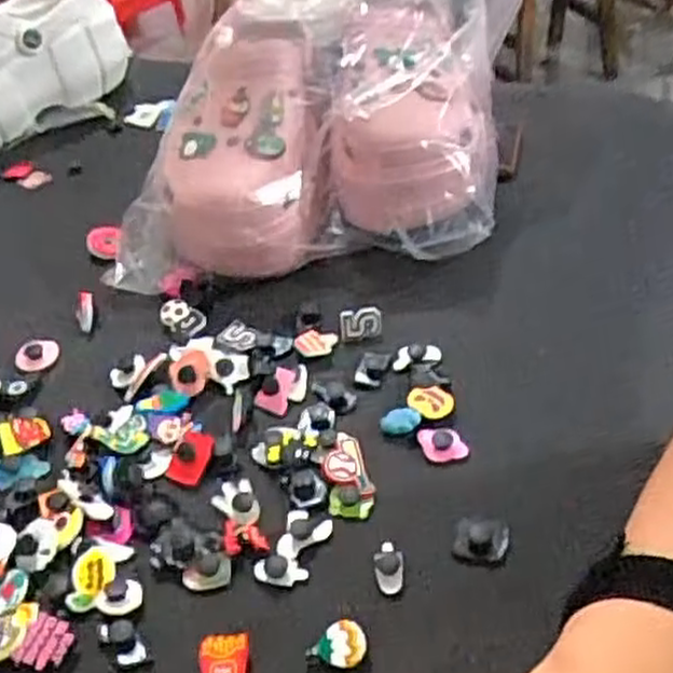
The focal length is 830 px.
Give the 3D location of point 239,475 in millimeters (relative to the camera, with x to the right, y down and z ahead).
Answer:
(-53, 75, 455)

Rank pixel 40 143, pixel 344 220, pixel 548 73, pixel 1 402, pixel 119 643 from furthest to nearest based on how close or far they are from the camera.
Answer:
pixel 548 73 → pixel 40 143 → pixel 344 220 → pixel 1 402 → pixel 119 643

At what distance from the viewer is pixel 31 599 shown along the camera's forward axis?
405 millimetres

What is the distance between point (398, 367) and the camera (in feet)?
1.65

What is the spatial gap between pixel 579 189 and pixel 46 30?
471 mm

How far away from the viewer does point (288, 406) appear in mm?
488

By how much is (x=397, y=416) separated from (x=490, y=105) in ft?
0.86

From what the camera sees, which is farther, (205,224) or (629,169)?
(629,169)

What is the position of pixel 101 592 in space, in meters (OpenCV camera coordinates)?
(-0.112, 0.123, 0.403)

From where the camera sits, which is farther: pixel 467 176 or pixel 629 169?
pixel 629 169

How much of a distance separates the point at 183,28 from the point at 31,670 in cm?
257.4

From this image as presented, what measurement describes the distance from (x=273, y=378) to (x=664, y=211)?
13.77 inches

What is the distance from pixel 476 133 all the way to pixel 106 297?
278 mm

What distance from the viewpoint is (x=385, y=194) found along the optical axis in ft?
1.81

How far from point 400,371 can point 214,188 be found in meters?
0.17

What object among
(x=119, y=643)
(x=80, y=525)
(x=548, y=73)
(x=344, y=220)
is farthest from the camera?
(x=548, y=73)

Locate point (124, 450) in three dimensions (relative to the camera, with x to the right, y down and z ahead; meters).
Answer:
(-0.117, 0.063, 0.463)

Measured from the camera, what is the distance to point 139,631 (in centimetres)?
39.4

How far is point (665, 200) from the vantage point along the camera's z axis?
25.26 inches

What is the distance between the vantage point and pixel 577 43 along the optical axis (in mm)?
2682

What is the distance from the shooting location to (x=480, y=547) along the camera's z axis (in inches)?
16.02

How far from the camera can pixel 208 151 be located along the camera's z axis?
1.822ft
